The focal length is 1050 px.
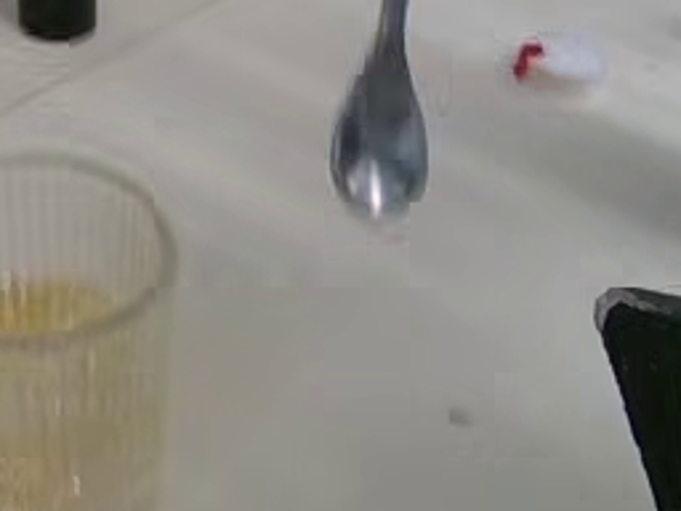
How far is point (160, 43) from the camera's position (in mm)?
492

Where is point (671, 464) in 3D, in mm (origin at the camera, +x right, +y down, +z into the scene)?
(28, 18, 98)

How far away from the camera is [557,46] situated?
20.04 inches

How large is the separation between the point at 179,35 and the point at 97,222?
25.9 cm

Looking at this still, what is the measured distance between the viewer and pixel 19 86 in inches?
17.68

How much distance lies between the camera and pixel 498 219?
1.386 feet

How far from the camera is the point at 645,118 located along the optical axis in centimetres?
49.5

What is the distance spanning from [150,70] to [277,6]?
91 mm

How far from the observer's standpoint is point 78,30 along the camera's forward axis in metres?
0.47

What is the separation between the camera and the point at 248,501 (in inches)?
11.89

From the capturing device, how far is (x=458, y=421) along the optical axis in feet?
1.11

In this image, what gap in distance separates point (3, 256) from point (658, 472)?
0.20m

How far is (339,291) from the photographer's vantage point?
0.38m

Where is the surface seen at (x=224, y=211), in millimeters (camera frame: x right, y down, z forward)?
(-45, -17, 403)

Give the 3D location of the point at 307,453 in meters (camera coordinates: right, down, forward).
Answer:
(-0.011, 0.059, 0.319)
